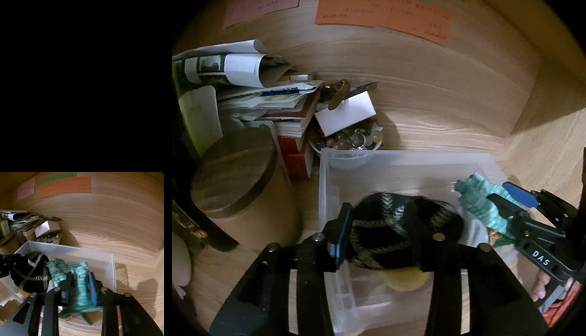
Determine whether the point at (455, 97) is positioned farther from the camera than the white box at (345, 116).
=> yep
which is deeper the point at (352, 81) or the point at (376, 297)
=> Of the point at (352, 81) and the point at (376, 297), the one with the larger depth is the point at (352, 81).
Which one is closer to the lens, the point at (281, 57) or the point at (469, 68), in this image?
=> Measured from the camera, the closer of the point at (281, 57) and the point at (469, 68) is the point at (281, 57).
